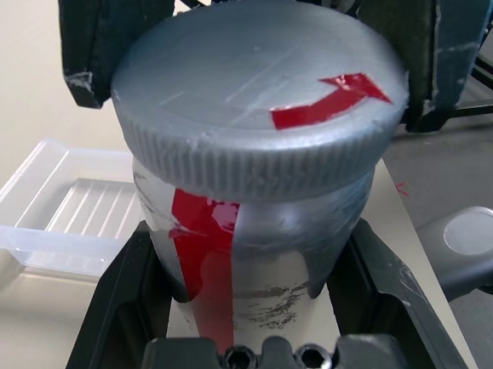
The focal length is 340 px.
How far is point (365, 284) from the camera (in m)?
0.079
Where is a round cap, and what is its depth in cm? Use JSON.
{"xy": [248, 101], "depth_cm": 5.6}
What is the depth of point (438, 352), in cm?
6.5
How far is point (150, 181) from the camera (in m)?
0.066
